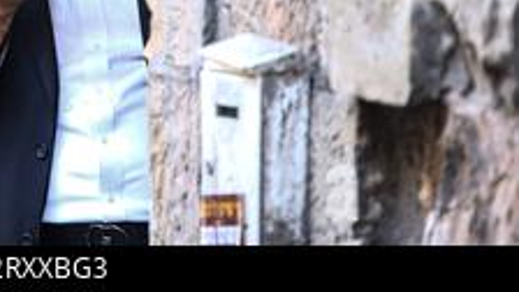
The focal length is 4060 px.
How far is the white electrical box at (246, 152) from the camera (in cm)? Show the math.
Endpoints: (253, 34), (253, 245)
Physical span ~ 37.2 cm
Apparent span = 245 - 34 = 211 px
Depth = focal length * physical span / apparent span = 4060 * 37.2 / 211 = 715.8 cm
